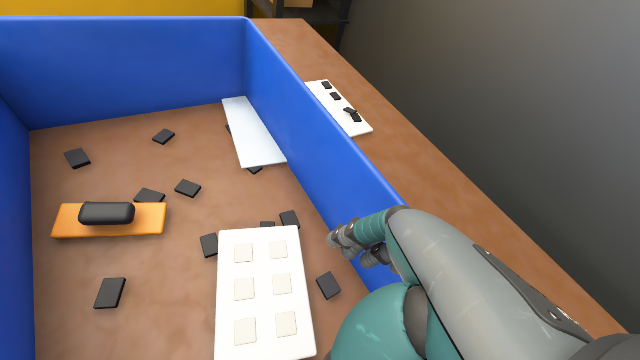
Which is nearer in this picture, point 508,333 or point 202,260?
point 508,333

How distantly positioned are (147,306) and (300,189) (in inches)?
11.01

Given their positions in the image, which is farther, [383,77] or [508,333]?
[383,77]

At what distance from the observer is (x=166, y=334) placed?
1.037 feet

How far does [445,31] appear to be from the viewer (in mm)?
984

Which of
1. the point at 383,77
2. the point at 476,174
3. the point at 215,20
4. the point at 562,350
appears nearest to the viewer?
the point at 562,350

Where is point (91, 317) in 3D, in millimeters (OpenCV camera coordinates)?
(-269, 162, 310)

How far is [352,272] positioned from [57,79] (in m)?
0.551

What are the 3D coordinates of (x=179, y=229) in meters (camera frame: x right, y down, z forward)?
(-0.211, 0.074, 0.397)

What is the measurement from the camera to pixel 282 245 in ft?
1.304

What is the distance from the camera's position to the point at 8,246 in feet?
0.976

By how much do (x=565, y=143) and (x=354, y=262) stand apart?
0.812 metres

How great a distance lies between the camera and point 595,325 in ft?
1.483

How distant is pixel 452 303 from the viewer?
0.076 m

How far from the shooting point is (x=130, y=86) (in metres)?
0.473

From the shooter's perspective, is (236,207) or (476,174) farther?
(476,174)

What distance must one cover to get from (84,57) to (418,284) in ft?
1.826

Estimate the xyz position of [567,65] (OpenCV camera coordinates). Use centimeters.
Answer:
(69.0, -31.9, 73.6)

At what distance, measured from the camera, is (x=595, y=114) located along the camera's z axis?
71.8 centimetres

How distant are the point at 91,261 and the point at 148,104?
306 mm

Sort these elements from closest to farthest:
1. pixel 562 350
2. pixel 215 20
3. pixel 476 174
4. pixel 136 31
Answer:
pixel 562 350 → pixel 136 31 → pixel 215 20 → pixel 476 174

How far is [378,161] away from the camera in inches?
23.14

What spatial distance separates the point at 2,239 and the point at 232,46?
1.423ft
